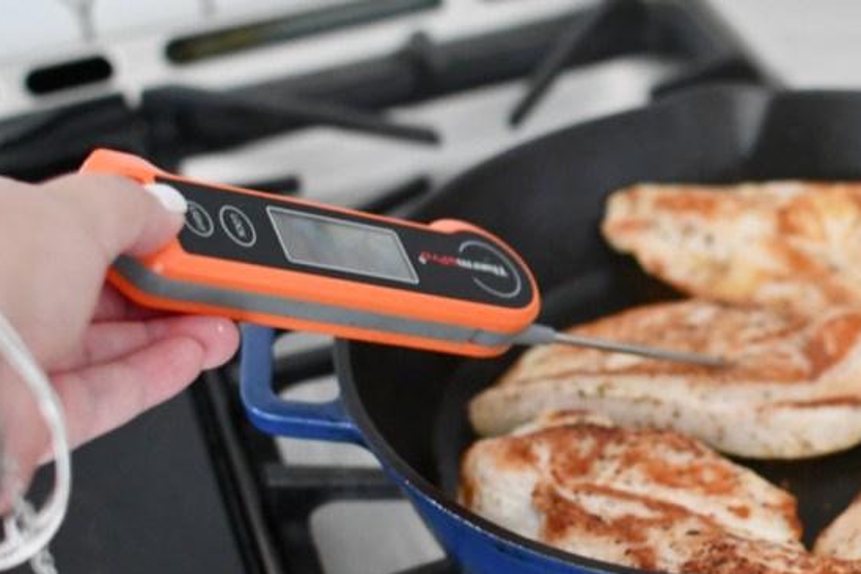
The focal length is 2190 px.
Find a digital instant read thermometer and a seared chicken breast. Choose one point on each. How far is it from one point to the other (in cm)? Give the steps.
Digital instant read thermometer: pixel (341, 272), depth ≈ 64.0 cm
Seared chicken breast: pixel (731, 401), depth ≈ 77.5 cm
Difference in the image plane ≈ 12.2 cm
Depth difference = 77.5 − 64.0 = 13.5 cm
Total distance = √(difference in the image plane² + depth difference²) = √(12.2² + 13.5²) = 18.2 cm
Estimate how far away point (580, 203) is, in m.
0.866
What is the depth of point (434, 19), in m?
1.025
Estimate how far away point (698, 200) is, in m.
0.855
